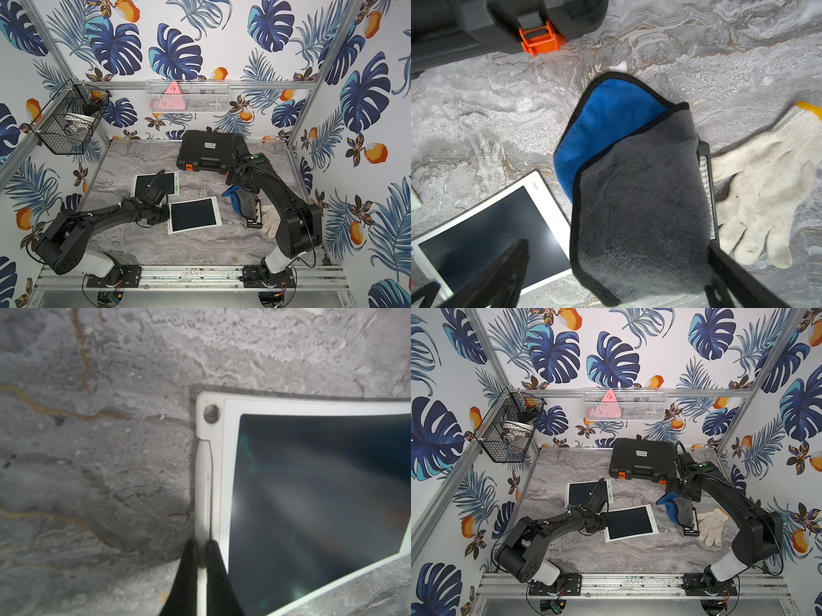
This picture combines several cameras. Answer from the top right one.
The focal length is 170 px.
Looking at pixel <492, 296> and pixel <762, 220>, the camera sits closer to pixel <492, 296>.
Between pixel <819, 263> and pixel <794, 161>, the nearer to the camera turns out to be pixel <794, 161>.
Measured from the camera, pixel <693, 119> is two hundred seventeen millimetres away.
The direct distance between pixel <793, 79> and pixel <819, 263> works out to two hundred fifty-seven millimetres.
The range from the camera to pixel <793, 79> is two hundred five millimetres.
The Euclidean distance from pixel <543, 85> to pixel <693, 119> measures one hundred ninety-two millimetres.
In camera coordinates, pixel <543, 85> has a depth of two hundred sixteen millimetres.
